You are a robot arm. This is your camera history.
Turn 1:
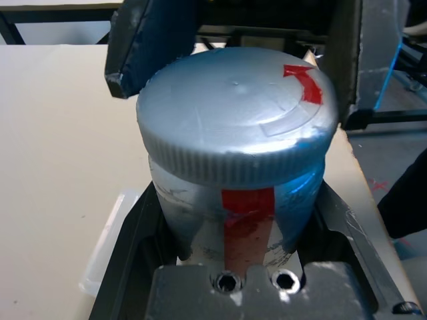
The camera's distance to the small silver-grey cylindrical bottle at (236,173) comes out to 5.9 cm.
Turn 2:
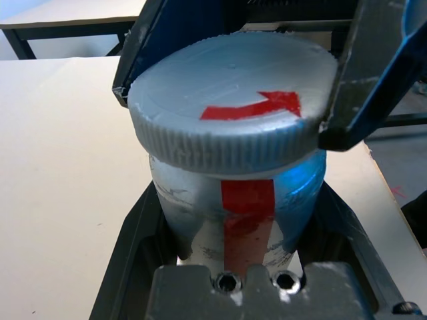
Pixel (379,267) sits 6.9 cm from the camera.
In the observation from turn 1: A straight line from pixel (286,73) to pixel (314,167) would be 2.8 cm long.
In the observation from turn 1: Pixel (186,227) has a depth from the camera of 7.9 cm.
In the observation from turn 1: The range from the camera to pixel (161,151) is 6.4 cm.
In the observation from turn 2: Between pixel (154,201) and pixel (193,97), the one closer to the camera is pixel (193,97).
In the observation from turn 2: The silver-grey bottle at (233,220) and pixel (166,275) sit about 2.1 cm from each other.
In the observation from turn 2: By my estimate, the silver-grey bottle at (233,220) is 7.0 cm from the camera.
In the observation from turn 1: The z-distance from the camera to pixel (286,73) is 7.5 cm.
